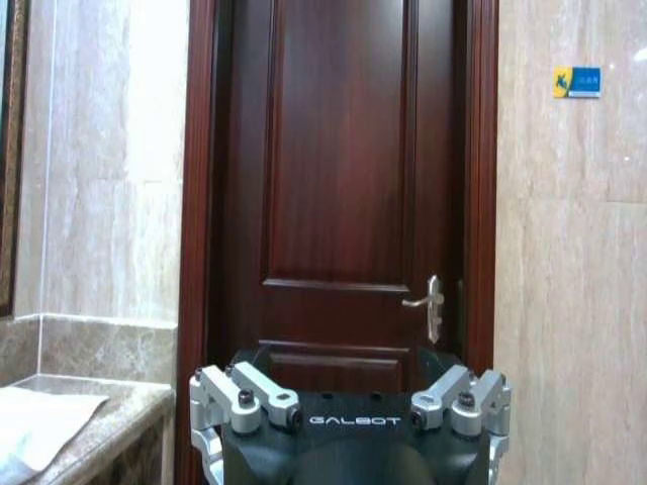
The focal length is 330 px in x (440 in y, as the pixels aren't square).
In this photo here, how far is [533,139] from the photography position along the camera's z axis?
87.2cm

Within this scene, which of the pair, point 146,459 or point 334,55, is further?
point 334,55

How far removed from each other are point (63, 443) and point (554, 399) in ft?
3.616

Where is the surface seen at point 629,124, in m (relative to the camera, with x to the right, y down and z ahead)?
(0.796, -0.242, 0.873)

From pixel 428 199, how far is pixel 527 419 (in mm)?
510

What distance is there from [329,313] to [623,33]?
0.966 meters

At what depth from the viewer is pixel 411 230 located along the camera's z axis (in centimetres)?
97.2

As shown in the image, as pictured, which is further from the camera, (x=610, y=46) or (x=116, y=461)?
(x=610, y=46)

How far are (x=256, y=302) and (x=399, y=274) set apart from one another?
0.425m

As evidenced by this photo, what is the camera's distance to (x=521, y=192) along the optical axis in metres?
0.870

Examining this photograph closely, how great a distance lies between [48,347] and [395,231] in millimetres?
969

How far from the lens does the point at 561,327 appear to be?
865mm

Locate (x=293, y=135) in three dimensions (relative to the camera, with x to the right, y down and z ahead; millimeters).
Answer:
(-100, -249, 989)

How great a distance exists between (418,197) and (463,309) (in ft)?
0.887

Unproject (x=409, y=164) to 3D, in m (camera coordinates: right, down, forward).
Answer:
(0.243, -0.184, 0.977)

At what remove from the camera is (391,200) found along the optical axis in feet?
3.206

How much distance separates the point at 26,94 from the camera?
0.841 m

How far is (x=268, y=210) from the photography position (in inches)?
38.80

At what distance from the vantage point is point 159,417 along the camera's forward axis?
0.811 meters

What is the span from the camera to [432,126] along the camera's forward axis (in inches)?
38.47
